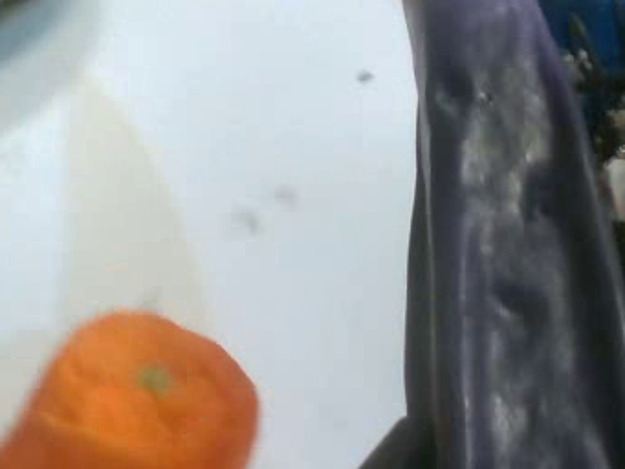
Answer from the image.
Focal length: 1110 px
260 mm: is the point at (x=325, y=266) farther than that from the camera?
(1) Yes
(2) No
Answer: (1)
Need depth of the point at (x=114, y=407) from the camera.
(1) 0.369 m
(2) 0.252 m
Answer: (2)
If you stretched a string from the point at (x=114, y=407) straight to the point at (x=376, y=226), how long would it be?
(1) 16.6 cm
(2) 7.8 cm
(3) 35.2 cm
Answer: (1)
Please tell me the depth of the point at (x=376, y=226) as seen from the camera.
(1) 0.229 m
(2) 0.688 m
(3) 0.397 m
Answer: (3)
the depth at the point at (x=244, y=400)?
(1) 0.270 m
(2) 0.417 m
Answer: (1)
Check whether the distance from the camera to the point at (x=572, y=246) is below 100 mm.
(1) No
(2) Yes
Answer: (1)
